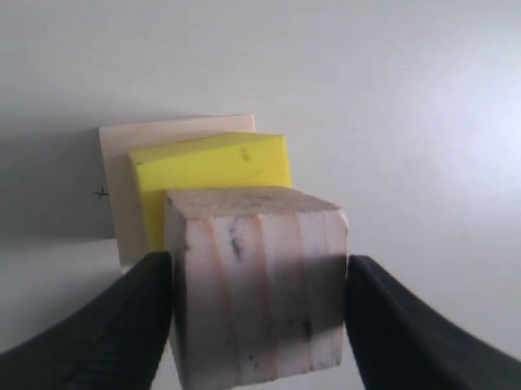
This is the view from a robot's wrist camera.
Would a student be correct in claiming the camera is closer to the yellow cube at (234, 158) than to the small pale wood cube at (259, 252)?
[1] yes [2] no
2
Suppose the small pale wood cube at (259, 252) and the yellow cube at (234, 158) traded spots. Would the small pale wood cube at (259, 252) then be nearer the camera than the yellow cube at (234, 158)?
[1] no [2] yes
1
